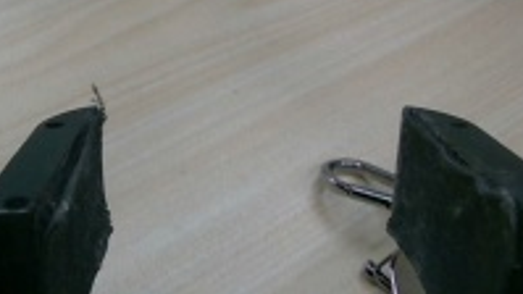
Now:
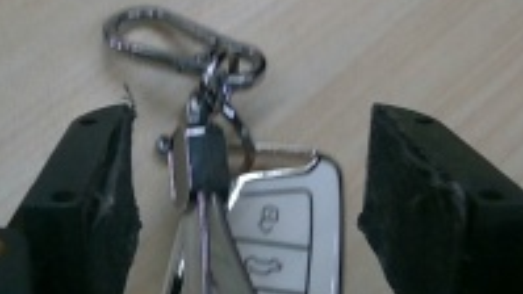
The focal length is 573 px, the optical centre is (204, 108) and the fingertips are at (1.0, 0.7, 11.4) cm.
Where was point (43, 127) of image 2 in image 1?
[271, 243]
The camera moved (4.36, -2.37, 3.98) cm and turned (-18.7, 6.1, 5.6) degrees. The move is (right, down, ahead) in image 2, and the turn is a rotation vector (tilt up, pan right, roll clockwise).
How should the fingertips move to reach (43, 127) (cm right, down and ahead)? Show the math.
Same point in image 1: (271, 243)
Lens distortion: small
Corrected for the turn = (271, 243) rotated by (18.7, -6.1, -5.6) degrees = (212, 49)
Parallax in x = 212 - 43 = 169 px
Pixels from centre = 212 - 204 = 8 px
Depth = (focal length * move right - pixels from centre * move ahead) / parallax = (573 * 4.36 - 8 * 3.98) / 169 = (2498.28 - 31.84) / 169 = 2466.44 / 169 = 14.6 cm
Right of the camera = (x - centre x) * depth / focal length = (43 - 204) * 14.6 / 573 = -4.1 cm
Down from the camera = (y - centre y) * depth / focal length = (127 - 108) * 14.6 / 573 = 0.5 cm
Offset = (right, down, depth) - fingertips = (-4.1, 0.5, 14.6) - (1.0, 0.7, 11.4) = (-5.1, -0.2, 3.2) cm
Would closing now pinch that exact spot? no
